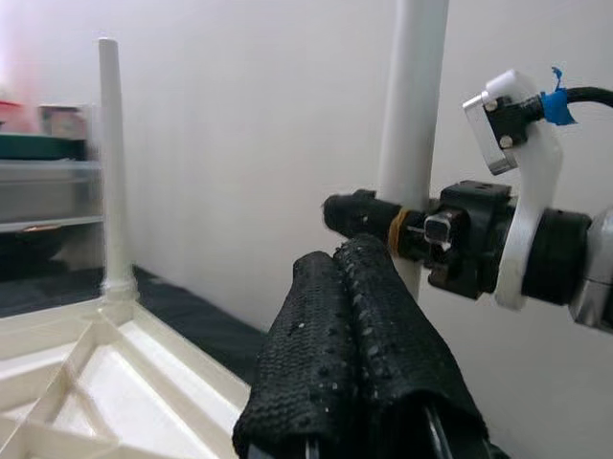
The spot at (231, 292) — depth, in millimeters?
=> I'd estimate 856mm.
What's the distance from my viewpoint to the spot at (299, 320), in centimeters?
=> Close to 7cm.
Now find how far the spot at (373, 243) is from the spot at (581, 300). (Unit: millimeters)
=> Just about 168mm.
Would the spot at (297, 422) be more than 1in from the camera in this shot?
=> yes
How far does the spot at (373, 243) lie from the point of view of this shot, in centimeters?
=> About 9cm.
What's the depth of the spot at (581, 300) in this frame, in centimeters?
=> 20cm, roughly.
